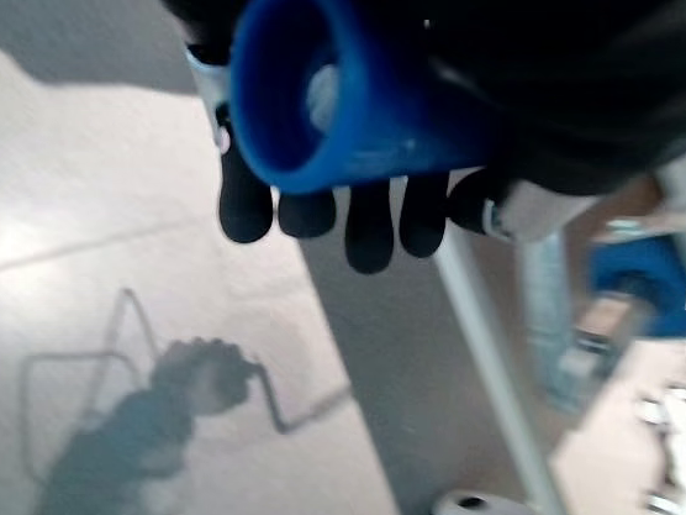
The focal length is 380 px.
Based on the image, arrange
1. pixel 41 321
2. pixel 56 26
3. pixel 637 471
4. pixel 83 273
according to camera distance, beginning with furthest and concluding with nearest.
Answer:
pixel 637 471 → pixel 56 26 → pixel 83 273 → pixel 41 321

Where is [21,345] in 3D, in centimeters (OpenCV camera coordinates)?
(-31.4, 8.6, 38.5)

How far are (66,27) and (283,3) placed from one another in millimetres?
606

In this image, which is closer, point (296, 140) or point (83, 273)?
point (296, 140)

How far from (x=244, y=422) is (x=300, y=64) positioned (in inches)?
17.99

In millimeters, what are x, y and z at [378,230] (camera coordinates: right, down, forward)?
(11, -9, 126)

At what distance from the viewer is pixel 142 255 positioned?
46.1 cm

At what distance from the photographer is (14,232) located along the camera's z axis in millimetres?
413

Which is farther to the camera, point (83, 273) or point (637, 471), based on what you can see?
point (637, 471)

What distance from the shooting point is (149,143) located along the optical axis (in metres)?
0.507

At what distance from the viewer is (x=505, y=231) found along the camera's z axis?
0.339 feet

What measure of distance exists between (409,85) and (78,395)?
458mm

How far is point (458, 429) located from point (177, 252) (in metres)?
0.479

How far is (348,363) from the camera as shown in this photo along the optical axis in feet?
1.749

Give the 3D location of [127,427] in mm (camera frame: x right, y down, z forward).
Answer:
(-223, 177, 400)

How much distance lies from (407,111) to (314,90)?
0.056 ft

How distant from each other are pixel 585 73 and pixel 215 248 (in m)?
0.489

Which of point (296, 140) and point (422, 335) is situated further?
point (422, 335)

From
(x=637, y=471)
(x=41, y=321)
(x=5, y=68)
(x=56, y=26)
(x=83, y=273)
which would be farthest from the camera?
(x=637, y=471)

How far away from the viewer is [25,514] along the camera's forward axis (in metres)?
0.343

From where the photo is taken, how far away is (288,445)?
464 mm

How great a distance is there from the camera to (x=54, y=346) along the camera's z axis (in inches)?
15.61

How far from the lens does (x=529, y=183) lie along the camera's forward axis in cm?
8.7
